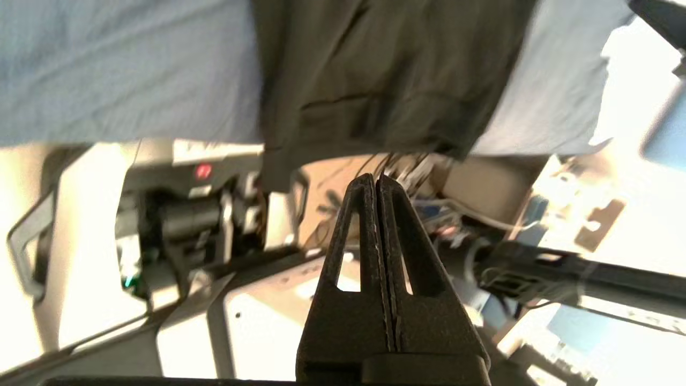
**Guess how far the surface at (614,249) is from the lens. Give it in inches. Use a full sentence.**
From the lens, the surface at (614,249) is about 54.8 inches away.

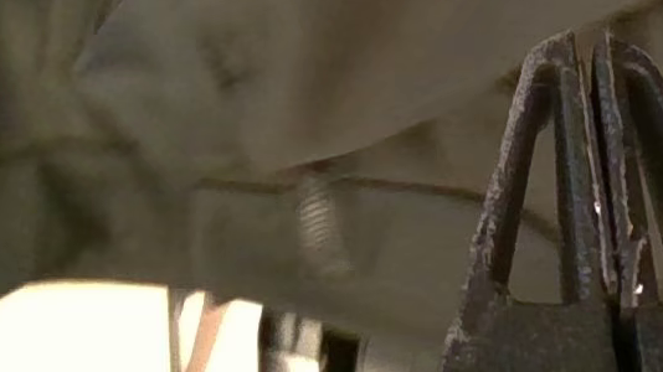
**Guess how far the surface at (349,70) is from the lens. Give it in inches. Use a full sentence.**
From the lens, the surface at (349,70) is about 10.9 inches away.

